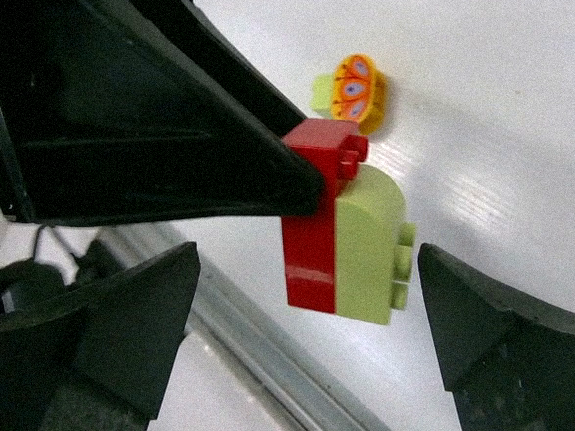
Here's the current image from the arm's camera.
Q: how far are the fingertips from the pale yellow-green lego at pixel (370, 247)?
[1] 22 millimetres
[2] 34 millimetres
[2]
